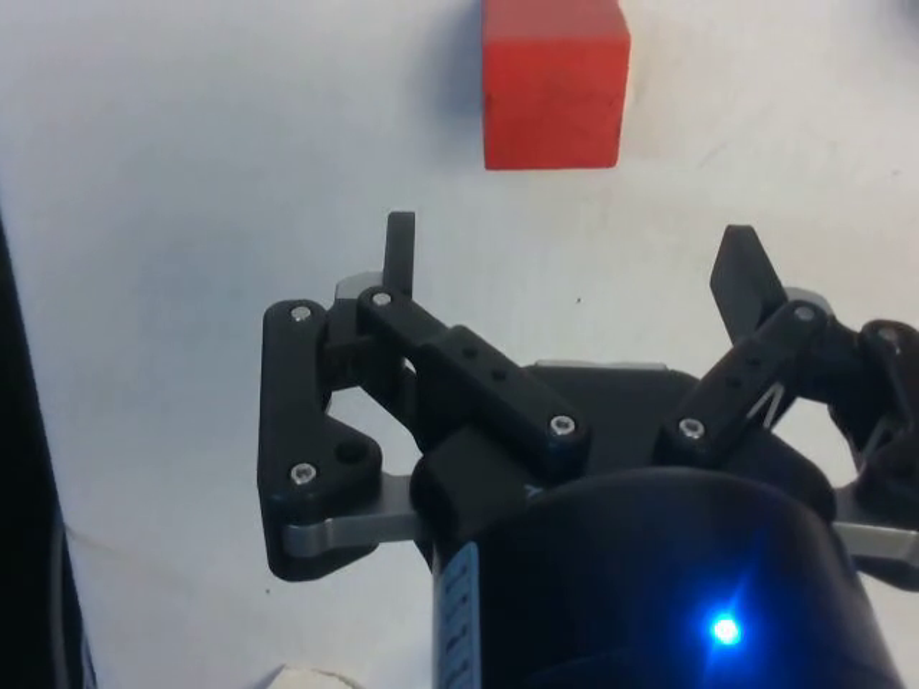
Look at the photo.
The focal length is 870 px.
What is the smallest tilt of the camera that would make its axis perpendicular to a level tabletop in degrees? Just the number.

39

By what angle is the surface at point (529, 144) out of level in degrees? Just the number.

4

